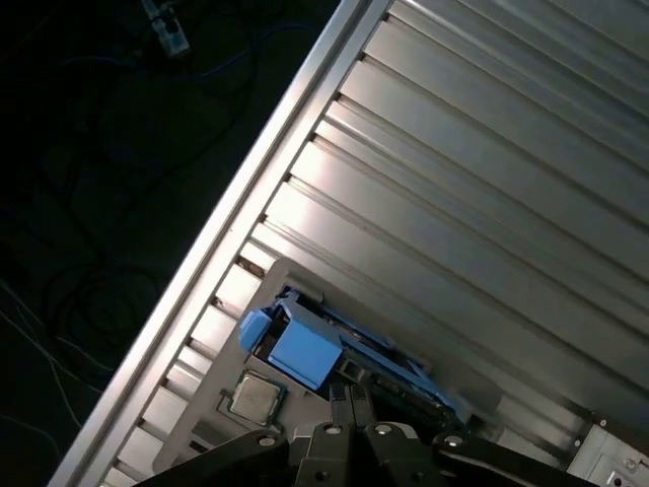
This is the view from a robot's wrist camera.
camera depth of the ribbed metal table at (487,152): 335 millimeters.
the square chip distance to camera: 313 millimeters.
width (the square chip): 35 millimeters.
